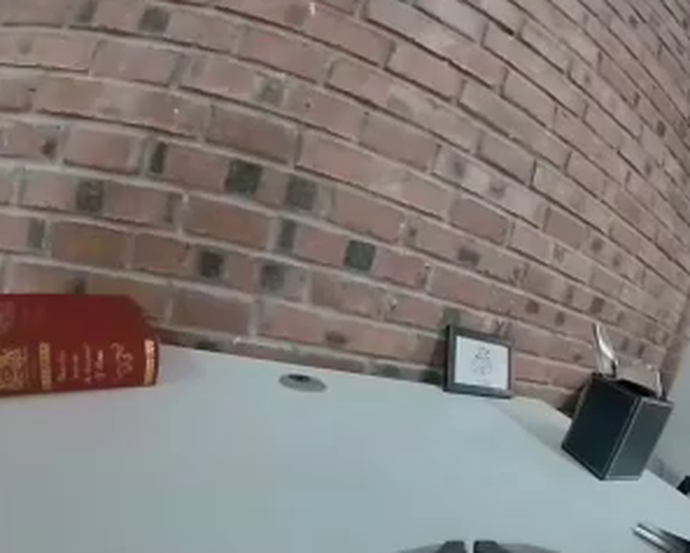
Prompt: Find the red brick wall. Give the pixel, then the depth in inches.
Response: <301, 64>, 19 inches

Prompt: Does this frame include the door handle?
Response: No

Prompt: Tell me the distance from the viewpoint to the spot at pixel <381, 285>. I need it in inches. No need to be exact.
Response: 21 inches

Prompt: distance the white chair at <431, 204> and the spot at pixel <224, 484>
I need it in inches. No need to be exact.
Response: Not in frame

